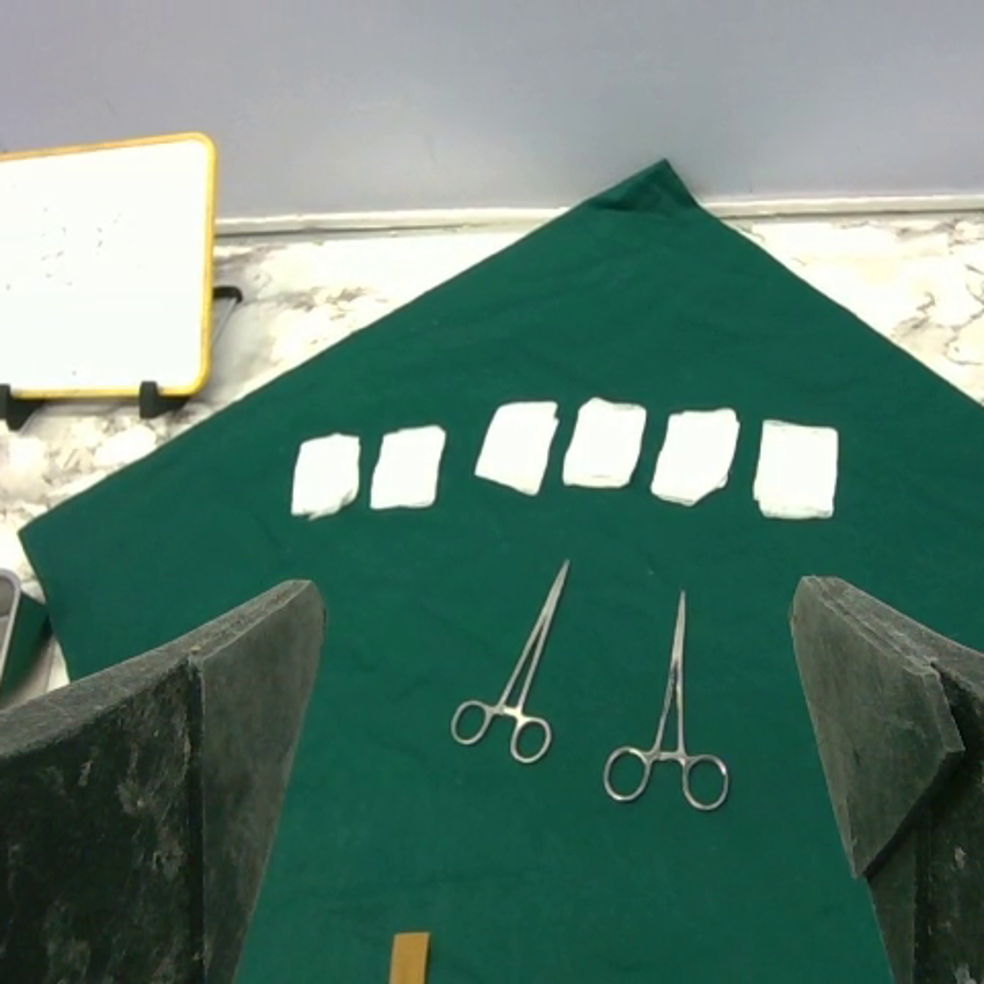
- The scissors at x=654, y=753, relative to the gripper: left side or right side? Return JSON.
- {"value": "right"}
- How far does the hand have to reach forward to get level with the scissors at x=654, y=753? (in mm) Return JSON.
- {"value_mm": 89}
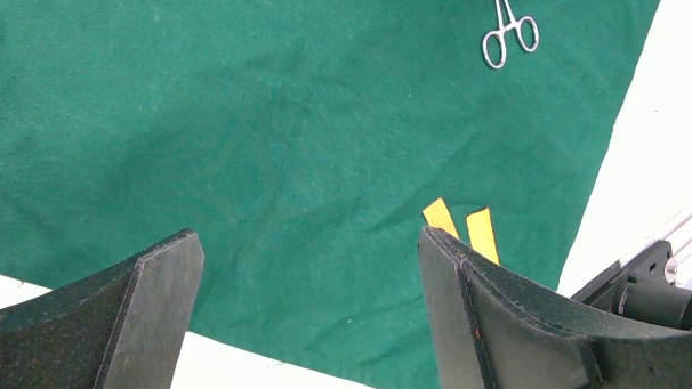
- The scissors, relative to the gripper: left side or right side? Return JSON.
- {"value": "right"}
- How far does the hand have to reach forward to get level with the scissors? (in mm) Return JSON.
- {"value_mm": 240}
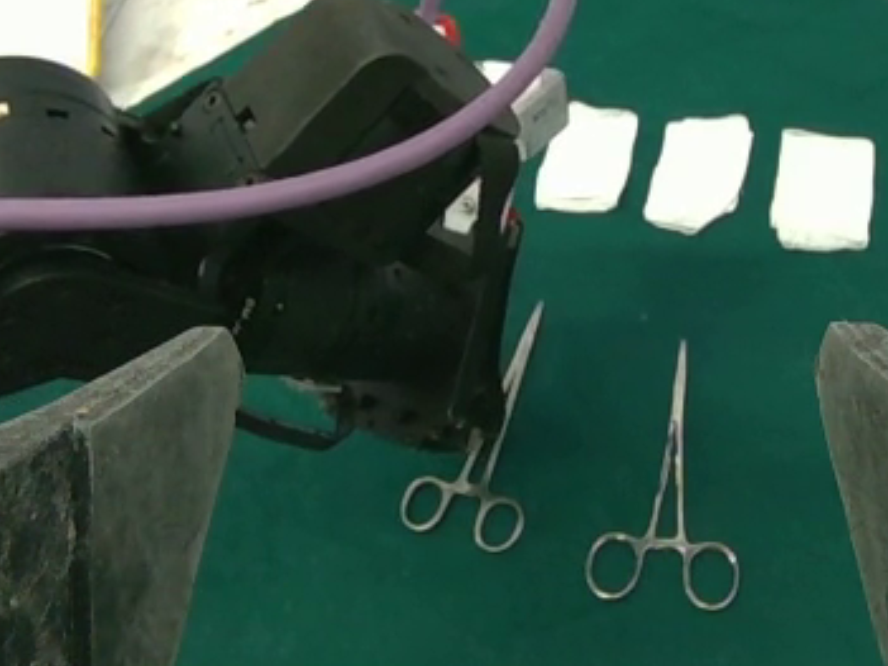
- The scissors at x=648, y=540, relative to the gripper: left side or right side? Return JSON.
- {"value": "right"}
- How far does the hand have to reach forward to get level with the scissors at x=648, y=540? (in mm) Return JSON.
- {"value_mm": 89}
